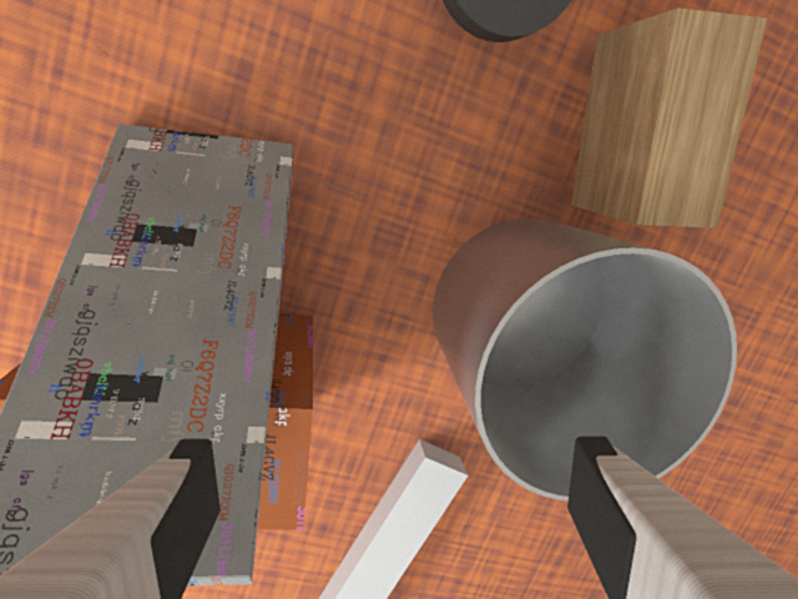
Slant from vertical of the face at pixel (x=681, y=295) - 2°
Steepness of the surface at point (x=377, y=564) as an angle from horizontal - 0°
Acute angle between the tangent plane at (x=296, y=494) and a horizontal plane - 0°
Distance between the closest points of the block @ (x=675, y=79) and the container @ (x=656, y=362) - 9 mm
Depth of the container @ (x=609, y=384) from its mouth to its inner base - 94 mm
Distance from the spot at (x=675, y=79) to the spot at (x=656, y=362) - 128 mm
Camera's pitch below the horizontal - 70°
